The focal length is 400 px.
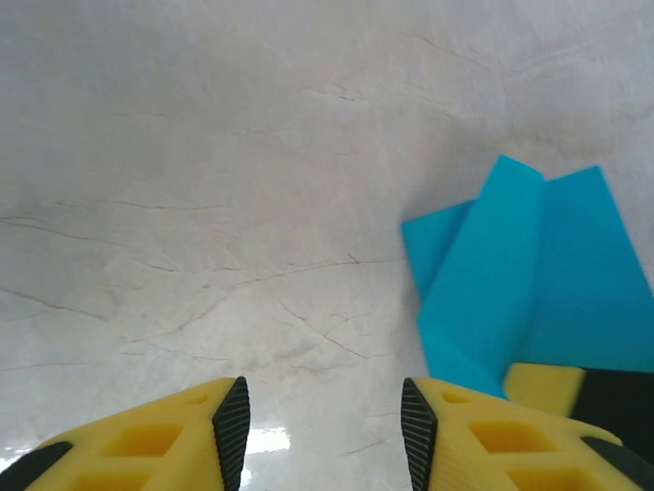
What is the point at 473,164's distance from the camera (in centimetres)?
24.8

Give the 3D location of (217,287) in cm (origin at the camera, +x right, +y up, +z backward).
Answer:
(-4.3, -1.7, -16.5)

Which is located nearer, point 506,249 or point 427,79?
point 506,249

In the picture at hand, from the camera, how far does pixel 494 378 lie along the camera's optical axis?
19.1cm

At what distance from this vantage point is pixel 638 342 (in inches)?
6.61

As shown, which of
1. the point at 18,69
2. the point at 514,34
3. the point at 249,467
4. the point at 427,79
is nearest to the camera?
the point at 18,69

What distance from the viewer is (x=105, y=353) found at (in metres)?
0.144

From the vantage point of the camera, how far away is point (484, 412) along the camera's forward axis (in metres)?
0.070

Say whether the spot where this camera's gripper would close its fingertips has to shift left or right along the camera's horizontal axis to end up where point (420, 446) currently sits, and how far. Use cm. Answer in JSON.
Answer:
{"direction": "right", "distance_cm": 1.9}

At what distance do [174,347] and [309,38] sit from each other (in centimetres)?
14.6

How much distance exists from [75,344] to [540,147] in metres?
0.303

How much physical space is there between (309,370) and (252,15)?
0.159m

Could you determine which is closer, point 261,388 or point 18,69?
point 18,69

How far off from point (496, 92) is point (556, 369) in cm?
17.7

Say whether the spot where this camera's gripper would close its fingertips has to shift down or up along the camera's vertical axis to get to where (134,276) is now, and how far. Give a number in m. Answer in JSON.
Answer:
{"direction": "up", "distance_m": 0.024}

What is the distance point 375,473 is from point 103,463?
194 mm

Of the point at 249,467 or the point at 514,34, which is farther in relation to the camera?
the point at 514,34

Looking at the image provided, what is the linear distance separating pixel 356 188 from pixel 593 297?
0.122 meters

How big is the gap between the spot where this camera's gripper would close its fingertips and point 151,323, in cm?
8.8

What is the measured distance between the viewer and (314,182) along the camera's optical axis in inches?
7.38

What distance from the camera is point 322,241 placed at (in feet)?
0.627

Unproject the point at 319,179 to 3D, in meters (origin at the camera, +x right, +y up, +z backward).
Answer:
(-0.001, 0.032, -0.189)

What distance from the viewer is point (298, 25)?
17.9 centimetres

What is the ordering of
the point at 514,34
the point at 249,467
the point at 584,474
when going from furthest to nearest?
the point at 514,34
the point at 249,467
the point at 584,474

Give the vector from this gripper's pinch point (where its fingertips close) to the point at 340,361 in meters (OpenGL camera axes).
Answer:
(0.009, -0.022, -0.108)

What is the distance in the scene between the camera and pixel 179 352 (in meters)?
0.158

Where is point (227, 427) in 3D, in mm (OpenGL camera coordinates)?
(-18, -34, -76)
